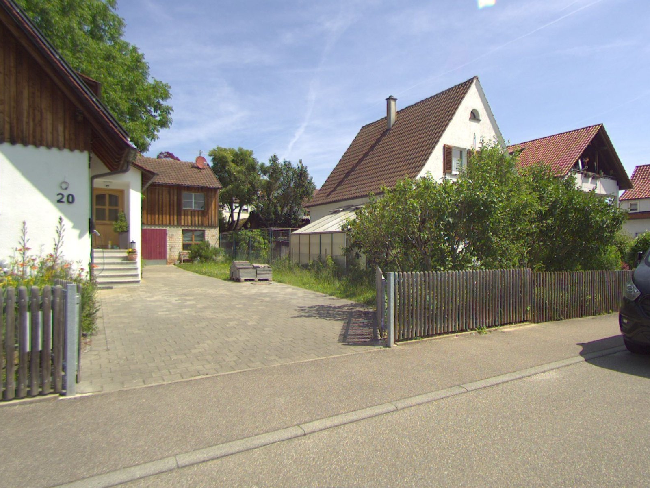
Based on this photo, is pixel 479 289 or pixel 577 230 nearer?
pixel 479 289

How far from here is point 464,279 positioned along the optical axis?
6989 mm

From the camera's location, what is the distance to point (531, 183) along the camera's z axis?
10112 millimetres

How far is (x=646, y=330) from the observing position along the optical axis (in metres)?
5.19

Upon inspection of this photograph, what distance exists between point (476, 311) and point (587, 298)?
12.7 feet

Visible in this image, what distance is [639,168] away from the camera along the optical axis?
37.6m

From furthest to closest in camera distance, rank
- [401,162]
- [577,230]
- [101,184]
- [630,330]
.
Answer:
[401,162] > [101,184] > [577,230] > [630,330]

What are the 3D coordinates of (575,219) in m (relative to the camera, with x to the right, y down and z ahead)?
(6.25, -0.59, 9.79)

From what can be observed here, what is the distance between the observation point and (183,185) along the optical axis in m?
26.2

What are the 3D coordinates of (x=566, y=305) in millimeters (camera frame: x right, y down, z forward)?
(5362, 1307, 8704)

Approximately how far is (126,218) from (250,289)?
18.1 ft

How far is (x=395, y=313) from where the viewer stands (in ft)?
20.2

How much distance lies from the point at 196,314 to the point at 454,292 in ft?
16.2

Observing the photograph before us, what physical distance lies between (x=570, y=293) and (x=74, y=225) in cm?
1228

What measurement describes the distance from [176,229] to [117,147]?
1589 cm

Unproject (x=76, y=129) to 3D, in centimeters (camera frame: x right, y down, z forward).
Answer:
(-647, -286, 1068)

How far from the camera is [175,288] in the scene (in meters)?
11.6

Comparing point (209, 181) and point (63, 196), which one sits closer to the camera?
point (63, 196)

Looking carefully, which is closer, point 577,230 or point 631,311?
point 631,311

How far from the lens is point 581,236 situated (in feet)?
32.9

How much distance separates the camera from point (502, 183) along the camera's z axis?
939 cm

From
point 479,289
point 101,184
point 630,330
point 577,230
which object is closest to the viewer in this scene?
point 630,330

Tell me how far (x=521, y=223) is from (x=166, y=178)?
21.8 m
